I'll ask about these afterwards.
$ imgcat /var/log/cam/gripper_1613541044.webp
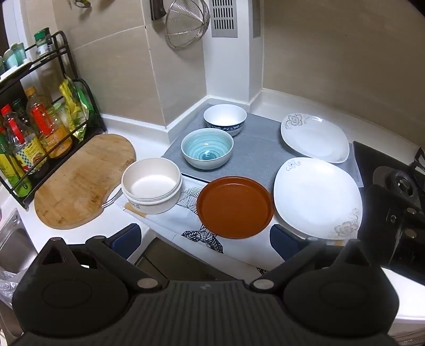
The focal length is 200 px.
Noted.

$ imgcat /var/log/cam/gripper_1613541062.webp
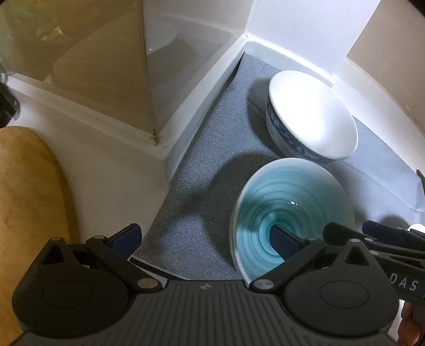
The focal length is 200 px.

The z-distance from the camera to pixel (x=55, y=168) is 6.4 inches.
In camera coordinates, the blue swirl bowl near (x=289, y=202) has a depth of 7.2 inches.
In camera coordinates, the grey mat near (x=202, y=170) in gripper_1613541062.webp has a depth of 7.4 inches.
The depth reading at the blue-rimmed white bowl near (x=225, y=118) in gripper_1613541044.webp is 22.3 inches.
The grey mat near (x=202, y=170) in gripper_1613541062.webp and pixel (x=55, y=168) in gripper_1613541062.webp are 6.2 inches apart.
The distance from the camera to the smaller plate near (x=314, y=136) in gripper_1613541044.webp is 20.6 inches.
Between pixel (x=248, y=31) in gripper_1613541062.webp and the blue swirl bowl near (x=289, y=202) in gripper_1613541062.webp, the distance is 9.6 inches.
